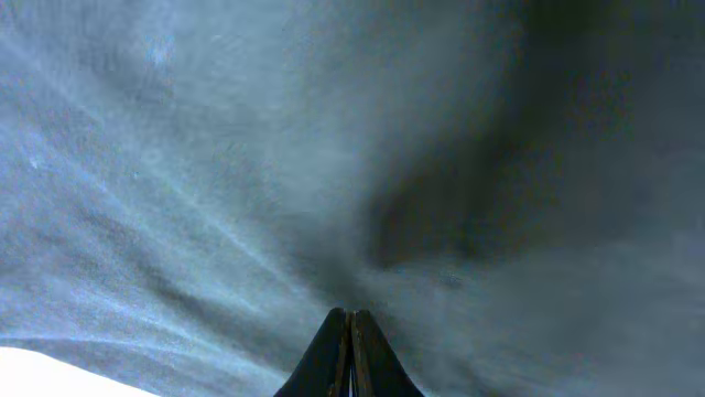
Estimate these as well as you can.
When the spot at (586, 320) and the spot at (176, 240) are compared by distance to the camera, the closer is the spot at (586, 320).
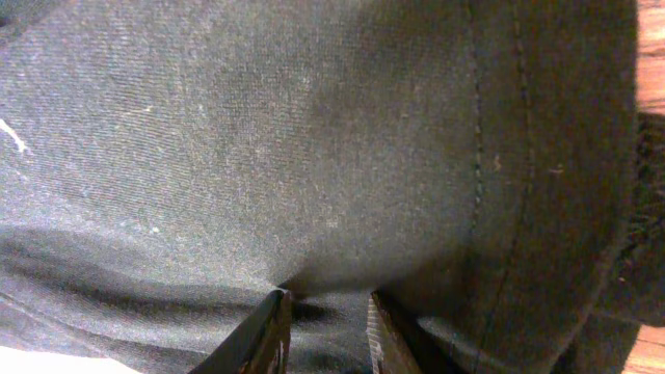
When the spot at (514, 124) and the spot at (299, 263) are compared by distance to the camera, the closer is the spot at (514, 124).
